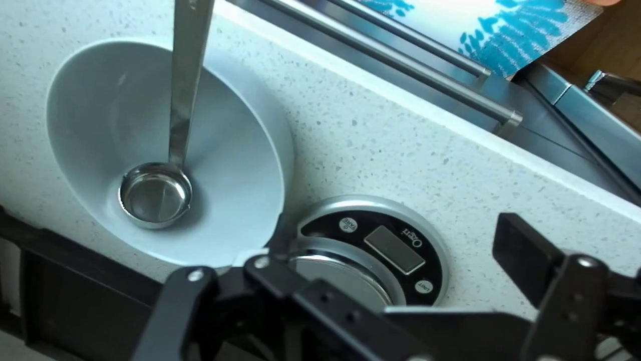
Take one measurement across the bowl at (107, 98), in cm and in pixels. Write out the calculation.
Actual size: about 16.9 cm
Opposite edges: (46, 123), (291, 178)
Size in pixels = sqrt((291 - 46)^2 + (178 - 123)^2) = 251 px
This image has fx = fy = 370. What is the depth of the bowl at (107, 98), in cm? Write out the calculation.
Distance from the camera = focal length * actual size / size in pixels = 370 * 16.9 / 251 = 24.9 cm
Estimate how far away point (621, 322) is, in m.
0.11
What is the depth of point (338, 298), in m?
0.09
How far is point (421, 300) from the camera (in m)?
0.33
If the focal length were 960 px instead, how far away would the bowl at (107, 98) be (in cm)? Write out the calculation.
Distance from the camera = focal length * actual size / size in pixels = 960 * 16.9 / 251 = 64.6 cm
